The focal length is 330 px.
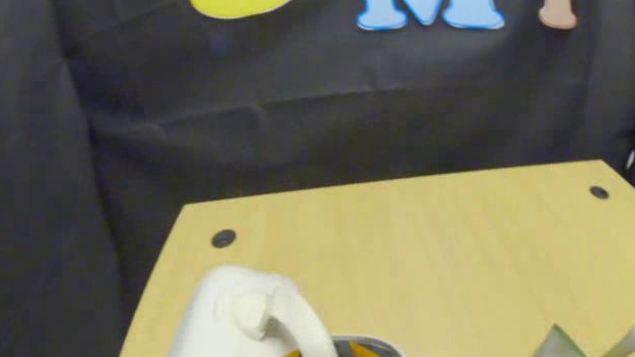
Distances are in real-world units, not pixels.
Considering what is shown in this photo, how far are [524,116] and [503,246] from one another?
58.7 cm

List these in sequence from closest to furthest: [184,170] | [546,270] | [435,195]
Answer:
1. [546,270]
2. [435,195]
3. [184,170]

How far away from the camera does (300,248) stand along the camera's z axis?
639 millimetres

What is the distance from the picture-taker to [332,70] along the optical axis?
0.903m

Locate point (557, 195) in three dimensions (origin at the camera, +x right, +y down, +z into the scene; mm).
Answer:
(599, 32, 657)

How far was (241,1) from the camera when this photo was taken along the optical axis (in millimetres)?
825

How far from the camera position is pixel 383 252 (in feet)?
1.949

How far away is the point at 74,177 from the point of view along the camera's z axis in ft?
3.126

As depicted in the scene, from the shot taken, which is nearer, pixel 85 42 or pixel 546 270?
pixel 546 270

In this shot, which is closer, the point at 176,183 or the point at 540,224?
the point at 540,224

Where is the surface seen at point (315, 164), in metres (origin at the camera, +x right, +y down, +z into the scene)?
(-0.006, -0.052, 1.022)

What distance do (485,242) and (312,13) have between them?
0.808 m

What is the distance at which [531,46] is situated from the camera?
79.8 cm

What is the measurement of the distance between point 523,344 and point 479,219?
1.071 ft

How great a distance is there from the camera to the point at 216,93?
0.954m

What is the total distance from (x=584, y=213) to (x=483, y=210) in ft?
0.909

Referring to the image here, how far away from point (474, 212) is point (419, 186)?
0.161 meters

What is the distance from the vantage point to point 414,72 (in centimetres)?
88.1

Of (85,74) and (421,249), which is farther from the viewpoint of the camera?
(85,74)

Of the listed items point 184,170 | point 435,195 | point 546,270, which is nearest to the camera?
point 546,270

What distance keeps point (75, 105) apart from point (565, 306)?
1.549 m

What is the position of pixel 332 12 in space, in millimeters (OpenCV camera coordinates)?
(41, -545, 832)

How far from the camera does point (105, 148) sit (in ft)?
3.428
